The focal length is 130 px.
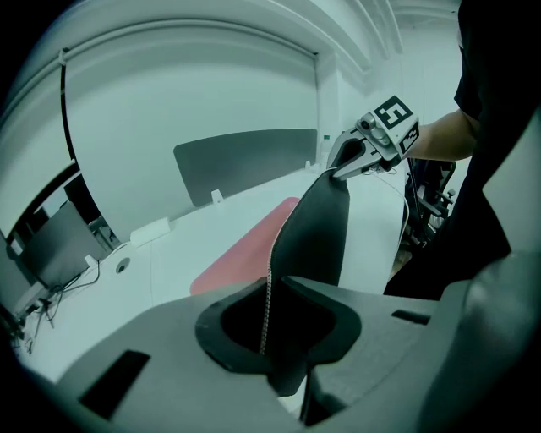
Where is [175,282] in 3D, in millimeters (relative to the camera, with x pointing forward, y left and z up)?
(230, 220, -155)

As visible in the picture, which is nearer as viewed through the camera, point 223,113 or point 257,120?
point 223,113

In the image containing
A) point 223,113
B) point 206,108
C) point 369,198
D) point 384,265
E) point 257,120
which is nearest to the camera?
point 384,265

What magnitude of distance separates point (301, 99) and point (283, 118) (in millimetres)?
285

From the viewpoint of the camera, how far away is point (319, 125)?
106.3 cm

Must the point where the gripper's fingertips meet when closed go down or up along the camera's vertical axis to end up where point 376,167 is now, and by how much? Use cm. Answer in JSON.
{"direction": "up", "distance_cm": 14.9}

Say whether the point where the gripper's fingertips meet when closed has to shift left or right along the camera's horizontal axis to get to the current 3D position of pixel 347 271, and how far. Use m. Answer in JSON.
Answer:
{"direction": "right", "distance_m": 0.150}

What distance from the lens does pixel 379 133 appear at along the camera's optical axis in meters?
0.16

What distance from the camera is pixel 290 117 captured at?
2.793 feet

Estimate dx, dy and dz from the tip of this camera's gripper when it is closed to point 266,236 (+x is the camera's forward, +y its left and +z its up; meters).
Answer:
(0.227, 0.022, -0.003)

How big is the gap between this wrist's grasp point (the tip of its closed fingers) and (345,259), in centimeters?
21.6

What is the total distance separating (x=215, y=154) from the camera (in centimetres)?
41.8

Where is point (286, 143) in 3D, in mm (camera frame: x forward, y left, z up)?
(607, -73, 370)

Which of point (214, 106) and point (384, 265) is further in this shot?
point (214, 106)

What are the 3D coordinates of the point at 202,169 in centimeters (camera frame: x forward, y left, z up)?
(41.3, 25.0, 16.4)

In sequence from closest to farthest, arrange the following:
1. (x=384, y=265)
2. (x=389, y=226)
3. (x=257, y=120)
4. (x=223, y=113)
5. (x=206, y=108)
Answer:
(x=384, y=265) < (x=389, y=226) < (x=206, y=108) < (x=223, y=113) < (x=257, y=120)

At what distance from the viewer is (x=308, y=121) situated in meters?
0.97

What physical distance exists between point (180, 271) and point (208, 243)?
0.10 meters

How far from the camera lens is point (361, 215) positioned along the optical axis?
14.63 inches

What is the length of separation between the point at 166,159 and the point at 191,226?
0.42 meters

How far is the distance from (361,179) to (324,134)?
2.417 feet

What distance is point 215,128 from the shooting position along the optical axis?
0.59 m

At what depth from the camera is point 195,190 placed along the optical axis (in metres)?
0.43

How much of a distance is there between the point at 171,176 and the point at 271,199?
1.779 ft

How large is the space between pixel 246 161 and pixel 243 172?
0.05m

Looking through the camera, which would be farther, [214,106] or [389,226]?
[214,106]

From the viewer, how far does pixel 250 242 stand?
32.1 cm
